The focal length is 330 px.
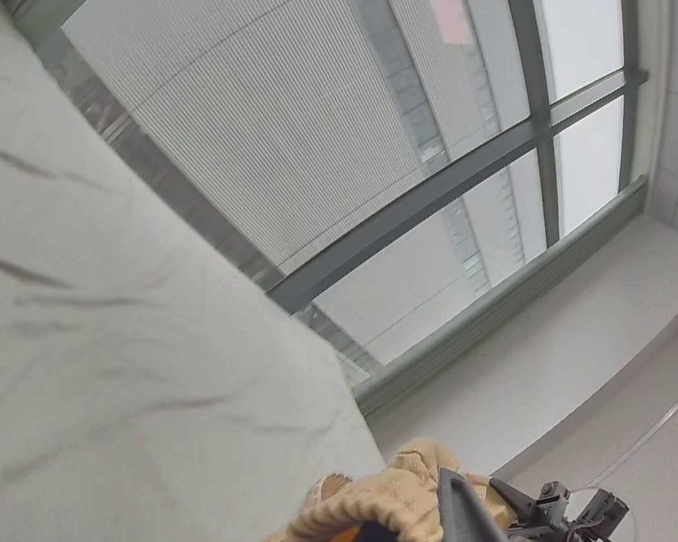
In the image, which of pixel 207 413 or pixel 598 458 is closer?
pixel 207 413

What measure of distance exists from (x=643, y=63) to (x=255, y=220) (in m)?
2.427

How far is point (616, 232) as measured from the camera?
6.482 ft

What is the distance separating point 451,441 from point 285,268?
1.434 m

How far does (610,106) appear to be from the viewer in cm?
154.0

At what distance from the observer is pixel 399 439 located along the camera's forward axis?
200.8cm

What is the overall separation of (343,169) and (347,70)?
0.401 metres

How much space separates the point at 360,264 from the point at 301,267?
11.48 inches

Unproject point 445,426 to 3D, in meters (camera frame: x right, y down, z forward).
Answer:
(0.657, 1.005, 1.918)

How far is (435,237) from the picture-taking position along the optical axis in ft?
5.499

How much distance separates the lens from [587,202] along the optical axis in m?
1.948

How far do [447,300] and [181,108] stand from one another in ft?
5.570

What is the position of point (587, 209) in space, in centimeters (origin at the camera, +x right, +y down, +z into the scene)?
(179.7, -50.1, 198.8)

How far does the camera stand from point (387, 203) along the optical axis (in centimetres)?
158.3

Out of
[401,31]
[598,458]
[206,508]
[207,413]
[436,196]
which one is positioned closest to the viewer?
[206,508]

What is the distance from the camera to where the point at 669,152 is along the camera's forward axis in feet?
4.763

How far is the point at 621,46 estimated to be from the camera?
4.352ft

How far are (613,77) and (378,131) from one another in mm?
1580

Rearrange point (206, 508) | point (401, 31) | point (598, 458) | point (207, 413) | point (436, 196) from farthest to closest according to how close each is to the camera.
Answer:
point (598, 458), point (436, 196), point (401, 31), point (207, 413), point (206, 508)

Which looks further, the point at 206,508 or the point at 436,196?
the point at 436,196

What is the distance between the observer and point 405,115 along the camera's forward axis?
135.7 centimetres

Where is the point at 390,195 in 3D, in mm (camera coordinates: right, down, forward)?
(237, -361, 1567)

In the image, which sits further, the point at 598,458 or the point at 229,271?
the point at 598,458
